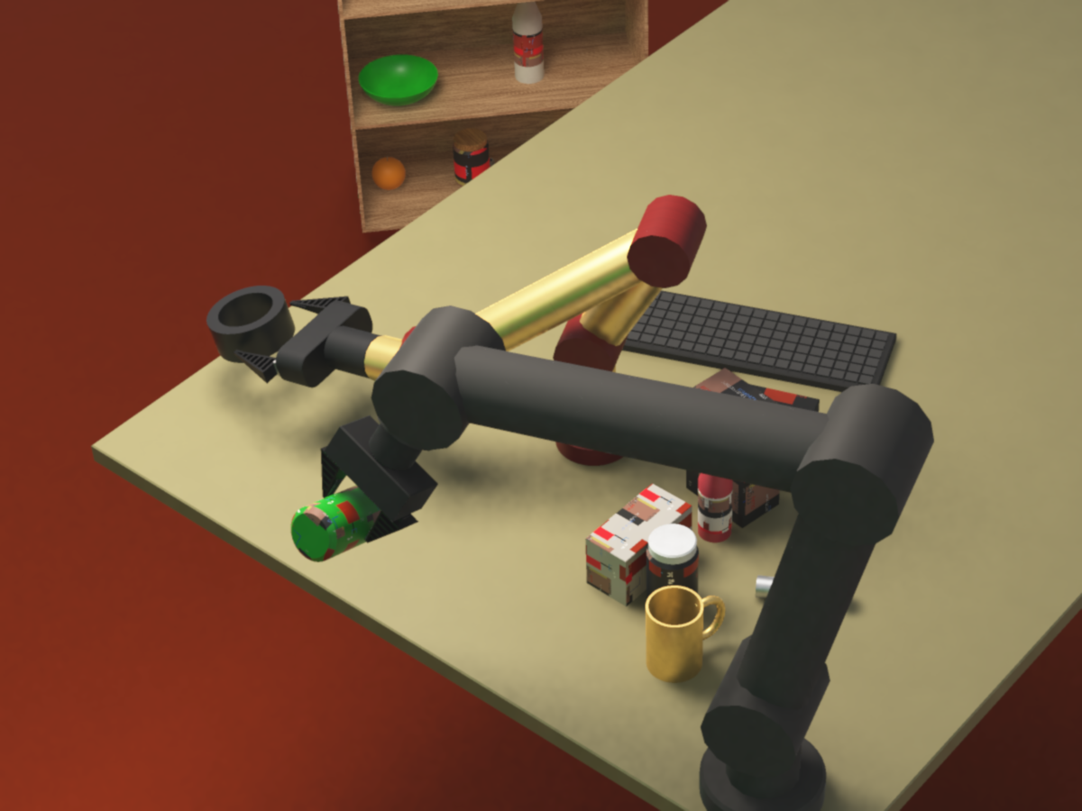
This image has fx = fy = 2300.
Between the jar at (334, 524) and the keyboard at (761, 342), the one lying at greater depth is the keyboard.
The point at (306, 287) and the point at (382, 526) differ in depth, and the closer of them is the point at (382, 526).
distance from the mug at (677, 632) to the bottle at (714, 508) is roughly 0.8 feet
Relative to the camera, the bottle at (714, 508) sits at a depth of 9.3 feet.
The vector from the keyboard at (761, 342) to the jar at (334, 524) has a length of 2.8 feet.
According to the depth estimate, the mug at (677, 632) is 8.6 feet from the camera.
